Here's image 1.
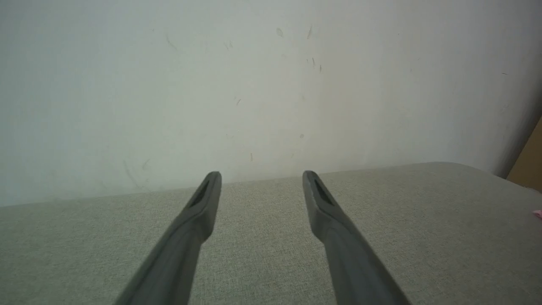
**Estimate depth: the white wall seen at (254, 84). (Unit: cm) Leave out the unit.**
43.1

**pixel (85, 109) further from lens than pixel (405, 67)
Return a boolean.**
False

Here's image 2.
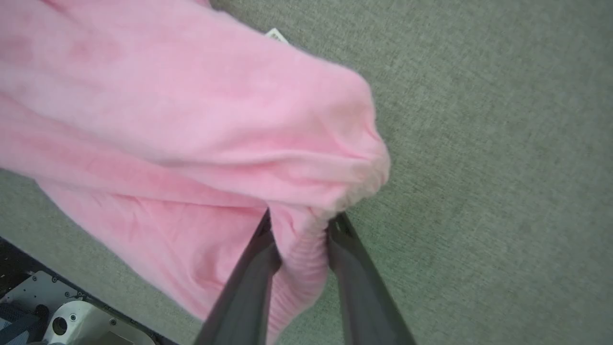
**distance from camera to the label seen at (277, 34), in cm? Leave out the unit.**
11.4

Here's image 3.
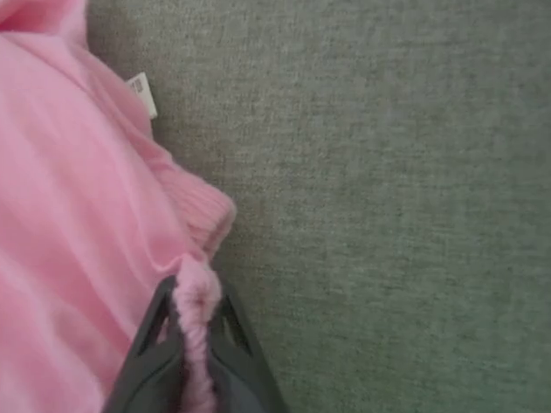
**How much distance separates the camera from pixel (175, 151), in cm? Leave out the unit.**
13.5

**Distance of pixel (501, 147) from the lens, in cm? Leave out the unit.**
11.6

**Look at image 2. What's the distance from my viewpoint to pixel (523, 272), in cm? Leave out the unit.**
12.2

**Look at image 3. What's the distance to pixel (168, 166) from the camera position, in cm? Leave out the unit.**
12.1

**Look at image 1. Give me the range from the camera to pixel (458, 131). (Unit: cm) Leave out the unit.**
64.4

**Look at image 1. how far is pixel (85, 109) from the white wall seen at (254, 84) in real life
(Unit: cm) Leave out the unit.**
32.3

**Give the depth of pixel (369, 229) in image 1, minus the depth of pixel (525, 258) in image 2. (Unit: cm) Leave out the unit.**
12.7

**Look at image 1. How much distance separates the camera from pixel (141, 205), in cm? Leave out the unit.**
29.3

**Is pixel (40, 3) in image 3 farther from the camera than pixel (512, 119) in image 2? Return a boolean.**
True

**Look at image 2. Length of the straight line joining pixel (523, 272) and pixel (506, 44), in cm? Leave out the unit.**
12.1

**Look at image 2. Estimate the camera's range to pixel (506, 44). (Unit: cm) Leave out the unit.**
11.5

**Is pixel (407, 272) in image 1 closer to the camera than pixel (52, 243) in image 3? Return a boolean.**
False

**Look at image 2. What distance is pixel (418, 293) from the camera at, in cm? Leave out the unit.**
12.6

